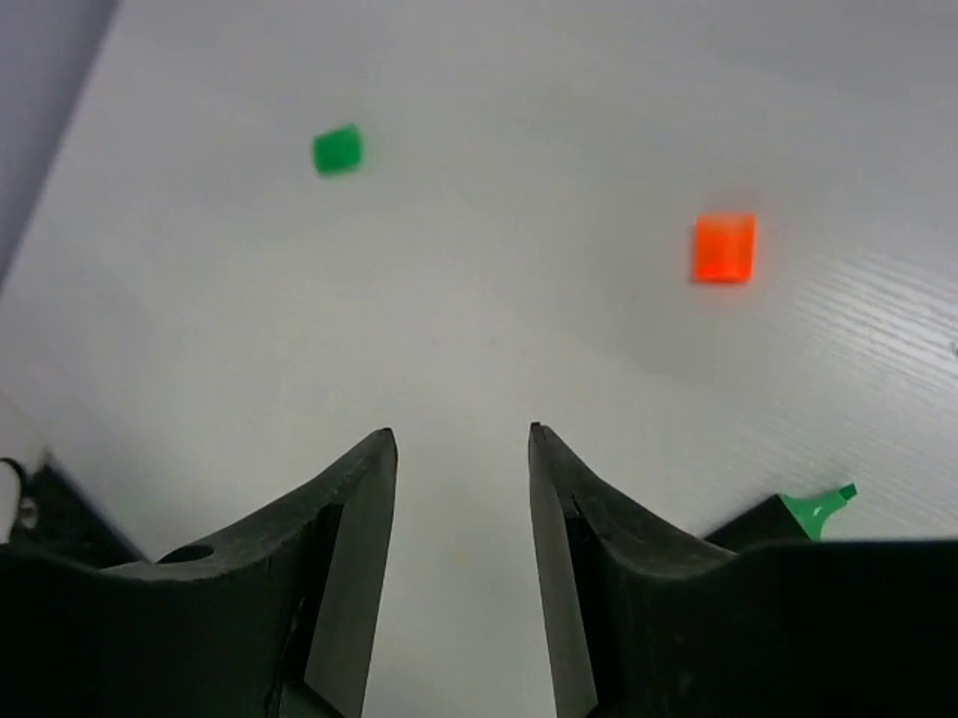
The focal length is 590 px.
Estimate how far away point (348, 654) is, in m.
0.094
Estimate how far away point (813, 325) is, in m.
0.268
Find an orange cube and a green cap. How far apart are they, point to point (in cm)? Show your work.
Orange cube: pixel (723, 235), depth ≈ 28.6 cm
Green cap: pixel (813, 509), depth ≈ 25.2 cm
Difference across the image ≈ 12.7 cm
Depth difference = 28.6 − 25.2 = 3.4 cm
Total distance = √(difference across the image² + depth difference²) = √(12.7² + 3.4²) = 13.1 cm
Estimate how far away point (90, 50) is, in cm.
54.0
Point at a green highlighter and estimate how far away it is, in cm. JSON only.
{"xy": [783, 516], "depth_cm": 25.5}
